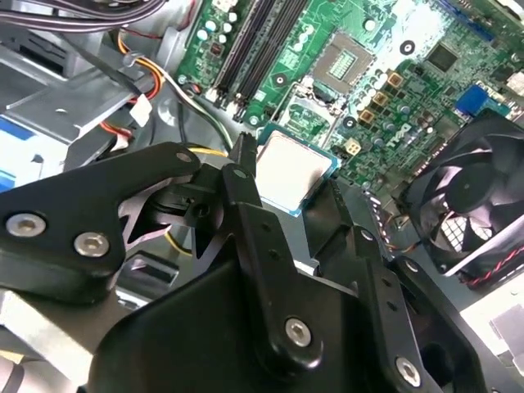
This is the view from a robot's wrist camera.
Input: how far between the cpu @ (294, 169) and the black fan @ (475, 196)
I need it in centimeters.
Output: 13.9 centimetres
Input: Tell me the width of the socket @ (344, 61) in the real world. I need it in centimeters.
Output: 3.7 centimetres
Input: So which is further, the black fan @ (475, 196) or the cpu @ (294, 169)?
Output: The black fan
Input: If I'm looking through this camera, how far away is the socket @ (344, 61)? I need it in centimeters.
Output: 26.7 centimetres
